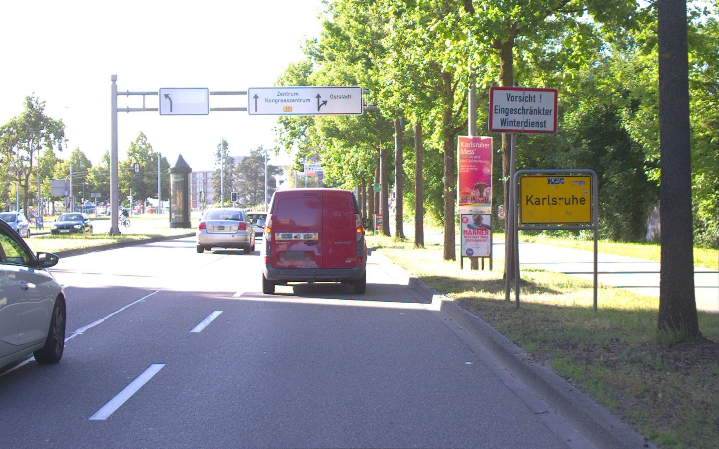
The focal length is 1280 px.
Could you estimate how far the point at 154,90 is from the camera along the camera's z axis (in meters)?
55.8

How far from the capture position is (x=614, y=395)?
8957 millimetres

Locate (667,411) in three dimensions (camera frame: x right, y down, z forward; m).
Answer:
(2.00, 1.23, 8.27)

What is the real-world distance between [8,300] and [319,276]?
10.8 metres

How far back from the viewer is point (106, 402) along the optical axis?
31.7 ft

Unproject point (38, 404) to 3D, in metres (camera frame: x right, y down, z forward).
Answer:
(-2.36, 1.36, 9.52)

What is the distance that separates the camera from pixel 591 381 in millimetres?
9551

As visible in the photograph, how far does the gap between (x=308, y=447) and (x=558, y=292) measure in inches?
486

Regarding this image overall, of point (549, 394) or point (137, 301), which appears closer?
point (549, 394)

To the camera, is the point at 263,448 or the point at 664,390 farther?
the point at 664,390

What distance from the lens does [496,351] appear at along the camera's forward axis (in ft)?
42.7

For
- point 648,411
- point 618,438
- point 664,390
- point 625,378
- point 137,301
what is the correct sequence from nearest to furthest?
1. point 618,438
2. point 648,411
3. point 664,390
4. point 625,378
5. point 137,301

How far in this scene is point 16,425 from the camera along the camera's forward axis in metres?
8.65

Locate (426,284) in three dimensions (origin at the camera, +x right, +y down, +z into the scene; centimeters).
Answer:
(124, 114, 2287)

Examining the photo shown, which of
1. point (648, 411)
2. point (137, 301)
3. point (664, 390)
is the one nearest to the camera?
point (648, 411)

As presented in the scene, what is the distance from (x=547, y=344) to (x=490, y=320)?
8.98 feet

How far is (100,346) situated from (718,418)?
7327 mm

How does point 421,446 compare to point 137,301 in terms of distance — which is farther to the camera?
point 137,301

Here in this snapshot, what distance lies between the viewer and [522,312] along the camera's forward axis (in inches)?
601

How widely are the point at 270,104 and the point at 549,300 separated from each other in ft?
128

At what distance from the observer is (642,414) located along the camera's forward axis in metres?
8.10

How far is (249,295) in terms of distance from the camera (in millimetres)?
20758

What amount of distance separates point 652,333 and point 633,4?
9.75 metres
